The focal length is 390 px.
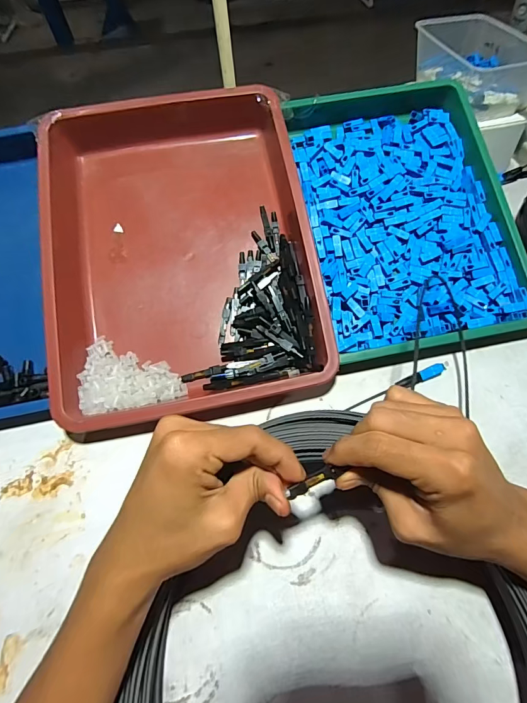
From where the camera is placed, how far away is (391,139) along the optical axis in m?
0.446

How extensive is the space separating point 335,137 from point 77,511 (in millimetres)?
484

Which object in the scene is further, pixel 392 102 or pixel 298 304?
pixel 392 102

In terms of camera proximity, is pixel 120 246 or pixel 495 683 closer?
pixel 495 683

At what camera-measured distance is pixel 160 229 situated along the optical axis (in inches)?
17.64

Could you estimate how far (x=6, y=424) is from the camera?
16.45 inches

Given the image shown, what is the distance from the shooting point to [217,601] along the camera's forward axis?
31.1 cm

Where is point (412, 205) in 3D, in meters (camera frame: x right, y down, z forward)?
(0.176, -0.174, 0.433)

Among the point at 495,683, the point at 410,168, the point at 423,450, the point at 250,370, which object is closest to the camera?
the point at 423,450

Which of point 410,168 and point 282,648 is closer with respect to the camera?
point 282,648

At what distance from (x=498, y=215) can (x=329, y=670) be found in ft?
1.472

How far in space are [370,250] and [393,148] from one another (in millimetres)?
136

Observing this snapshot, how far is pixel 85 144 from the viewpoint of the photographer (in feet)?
1.484

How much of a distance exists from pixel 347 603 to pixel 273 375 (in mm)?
199

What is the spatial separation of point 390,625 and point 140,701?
6.67 inches

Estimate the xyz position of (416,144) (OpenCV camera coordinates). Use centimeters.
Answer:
(18.7, -25.3, 44.2)

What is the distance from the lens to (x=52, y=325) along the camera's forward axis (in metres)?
0.379

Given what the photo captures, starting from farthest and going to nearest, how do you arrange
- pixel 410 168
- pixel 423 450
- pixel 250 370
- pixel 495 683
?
pixel 410 168 → pixel 250 370 → pixel 495 683 → pixel 423 450

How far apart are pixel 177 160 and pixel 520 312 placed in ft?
1.400

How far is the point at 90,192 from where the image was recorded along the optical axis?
45.1cm

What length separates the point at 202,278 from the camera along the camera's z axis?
43.5cm

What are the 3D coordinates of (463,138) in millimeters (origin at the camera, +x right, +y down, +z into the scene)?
(243, -260, 436)

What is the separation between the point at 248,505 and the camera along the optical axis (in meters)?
0.240
